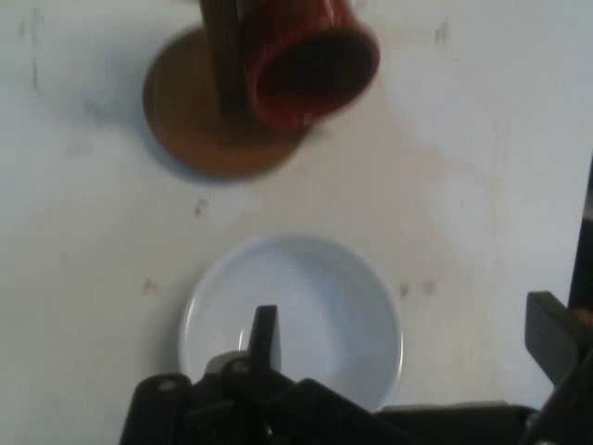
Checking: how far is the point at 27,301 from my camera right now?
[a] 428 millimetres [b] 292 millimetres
[a]
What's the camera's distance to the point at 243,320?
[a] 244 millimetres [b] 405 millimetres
[b]
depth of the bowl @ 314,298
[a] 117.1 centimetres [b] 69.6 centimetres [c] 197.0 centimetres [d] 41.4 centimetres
[d]
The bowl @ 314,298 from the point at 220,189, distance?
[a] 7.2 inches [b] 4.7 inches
[b]
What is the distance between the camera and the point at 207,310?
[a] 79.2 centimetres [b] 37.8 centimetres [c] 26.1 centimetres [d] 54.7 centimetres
[b]
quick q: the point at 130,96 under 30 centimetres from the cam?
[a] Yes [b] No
[b]
